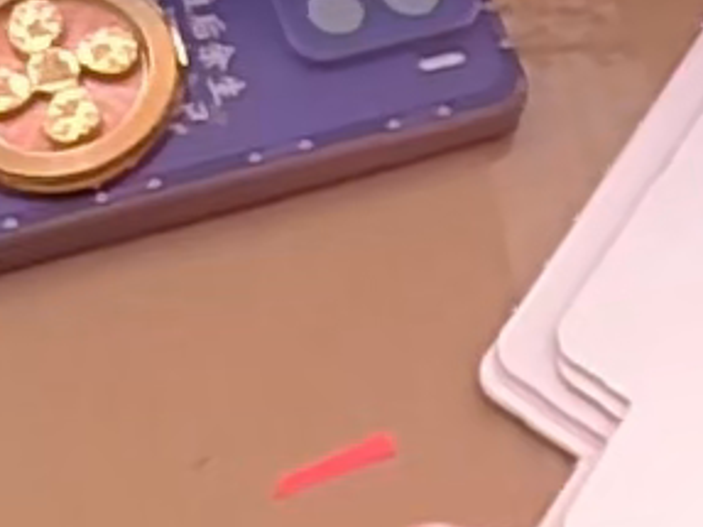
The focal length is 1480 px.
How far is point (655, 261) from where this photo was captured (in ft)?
1.061

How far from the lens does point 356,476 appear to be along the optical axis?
12.14 inches

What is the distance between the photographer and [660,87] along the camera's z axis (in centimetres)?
35.7

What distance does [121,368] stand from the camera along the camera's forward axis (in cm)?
31.6

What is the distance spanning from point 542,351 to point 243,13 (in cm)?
10.5

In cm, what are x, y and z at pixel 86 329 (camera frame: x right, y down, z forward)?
(-5.8, 1.5, 32.0)

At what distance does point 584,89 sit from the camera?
0.356 meters

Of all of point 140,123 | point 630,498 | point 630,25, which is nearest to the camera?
point 630,498

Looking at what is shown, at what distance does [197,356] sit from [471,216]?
0.233 ft

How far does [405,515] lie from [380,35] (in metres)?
0.111

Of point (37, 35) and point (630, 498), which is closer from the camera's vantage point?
point (630, 498)

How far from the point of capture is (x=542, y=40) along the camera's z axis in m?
0.361

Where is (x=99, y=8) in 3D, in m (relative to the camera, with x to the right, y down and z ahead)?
(-0.058, -0.059, 0.338)

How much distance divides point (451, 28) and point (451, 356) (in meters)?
0.079

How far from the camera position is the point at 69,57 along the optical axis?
0.332m

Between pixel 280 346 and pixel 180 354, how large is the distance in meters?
0.022

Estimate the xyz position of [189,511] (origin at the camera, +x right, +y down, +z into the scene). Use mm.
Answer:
(-33, 51, 303)

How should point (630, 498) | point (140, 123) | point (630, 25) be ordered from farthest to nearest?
point (630, 25) → point (140, 123) → point (630, 498)

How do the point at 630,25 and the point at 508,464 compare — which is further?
the point at 630,25

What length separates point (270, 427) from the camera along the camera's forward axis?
0.312 metres

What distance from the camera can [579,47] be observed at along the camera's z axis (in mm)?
361

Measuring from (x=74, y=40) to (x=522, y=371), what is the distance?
0.412 feet
